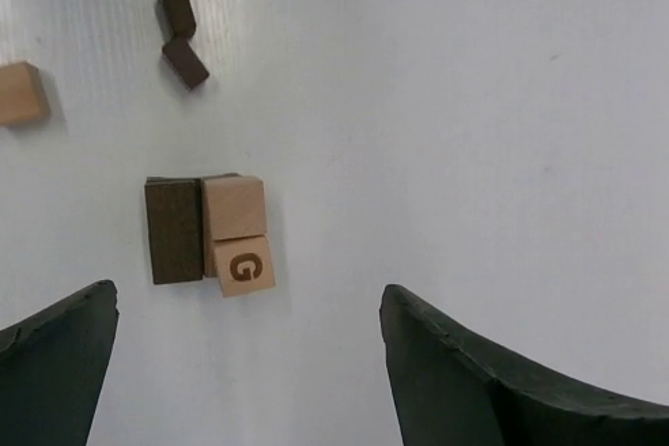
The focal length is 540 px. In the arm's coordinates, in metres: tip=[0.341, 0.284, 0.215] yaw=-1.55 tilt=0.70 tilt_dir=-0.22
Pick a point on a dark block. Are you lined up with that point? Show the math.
Dark block: at (176, 230)
Spot straight below the gripper: (207, 212)
Error right in the picture ≈ -0.016 m
Error up in the picture ≈ -0.015 m
Picture right, in the arm's axes = (cos(yaw), sin(yaw)) = (cos(-1.55), sin(-1.55)) = (0.021, -1.000)
Picture up, in the arm's axes = (-sin(yaw), cos(yaw)) = (1.000, 0.021)
Move = error right · picture right + error up · picture up = -0.016 · (0.021, -1.000) + (-0.015) · (1.000, 0.021) = (-0.015, 0.016) m
New position = tip + move = (0.341, 0.284) + (-0.015, 0.016) = (0.326, 0.300) m
Distance to move = √((-0.015)² + 0.016²) = 0.022 m
Lined up (within 0.02 m)? 0.022 ≥ 0.02, so no
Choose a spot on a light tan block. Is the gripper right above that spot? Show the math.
Light tan block: at (245, 268)
Spot straight below the gripper: (207, 212)
Error right in the picture ≈ 0.019 m
Error up in the picture ≈ -0.031 m
Picture right, in the arm's axes = (cos(yaw), sin(yaw)) = (cos(-1.55), sin(-1.55)) = (0.021, -1.000)
Picture up, in the arm's axes = (-sin(yaw), cos(yaw)) = (1.000, 0.021)
Move = error right · picture right + error up · picture up = 0.019 · (0.021, -1.000) + (-0.031) · (1.000, 0.021) = (-0.031, -0.020) m
New position = tip + move = (0.341, 0.284) + (-0.031, -0.020) = (0.310, 0.264) m
Distance to move = √((-0.031)² + (-0.020)²) = 0.037 m
Lined up (within 0.02 m)? 0.037 ≥ 0.02, so no
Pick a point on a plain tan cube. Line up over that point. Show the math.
Plain tan cube: at (8, 89)
Spot straight below the gripper: (207, 212)
Error right in the picture ≈ -0.105 m
Error up in the picture ≈ 0.066 m
Picture right, in the arm's axes = (cos(yaw), sin(yaw)) = (cos(-1.55), sin(-1.55)) = (0.021, -1.000)
Picture up, in the arm's axes = (-sin(yaw), cos(yaw)) = (1.000, 0.021)
Move = error right · picture right + error up · picture up = -0.105 · (0.021, -1.000) + 0.066 · (1.000, 0.021) = (0.064, 0.106) m
New position = tip + move = (0.341, 0.284) + (0.064, 0.106) = (0.405, 0.390) m
Distance to move = √(0.064² + 0.106²) = 0.124 m
Already lined up (within 0.02 m)? 0.124 ≥ 0.02, so no
